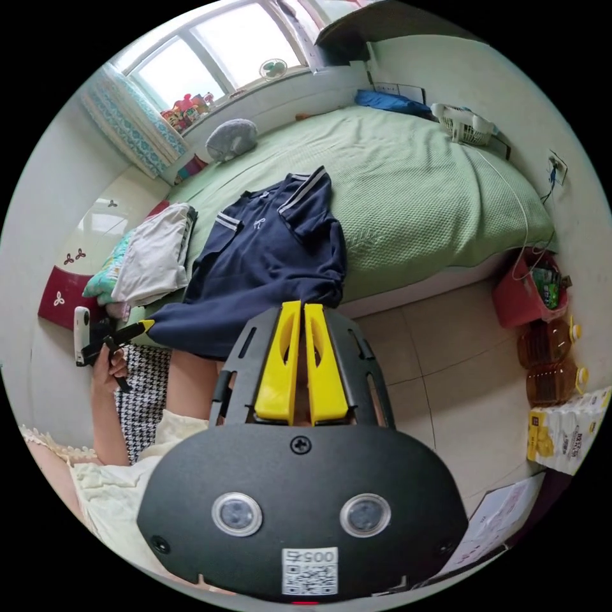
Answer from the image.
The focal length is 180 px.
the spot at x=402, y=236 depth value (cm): 31.7
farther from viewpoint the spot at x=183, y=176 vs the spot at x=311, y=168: spot at x=183, y=176
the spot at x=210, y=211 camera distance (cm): 63.4
